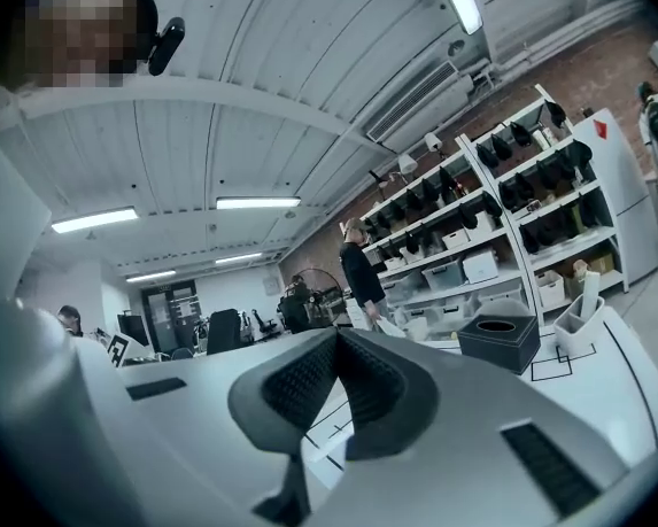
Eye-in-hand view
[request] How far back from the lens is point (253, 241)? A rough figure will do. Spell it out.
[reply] Sixteen feet
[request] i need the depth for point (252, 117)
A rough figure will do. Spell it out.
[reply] Five feet
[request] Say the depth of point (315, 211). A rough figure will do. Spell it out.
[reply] Thirteen feet
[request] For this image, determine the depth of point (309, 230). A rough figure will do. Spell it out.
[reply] Sixteen feet
